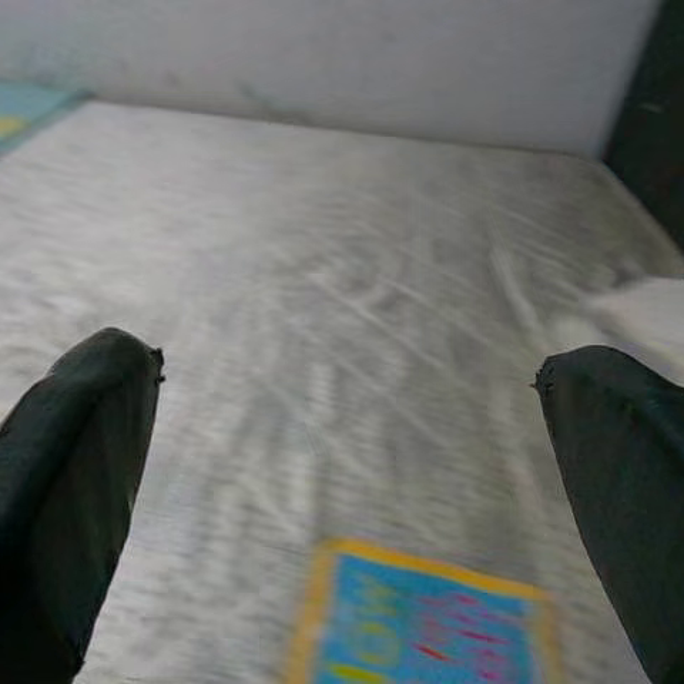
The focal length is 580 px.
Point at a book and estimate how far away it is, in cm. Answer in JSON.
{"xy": [433, 626], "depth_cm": 43.7}
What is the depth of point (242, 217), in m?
0.95
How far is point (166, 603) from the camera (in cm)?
44.0
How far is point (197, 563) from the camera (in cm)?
46.8
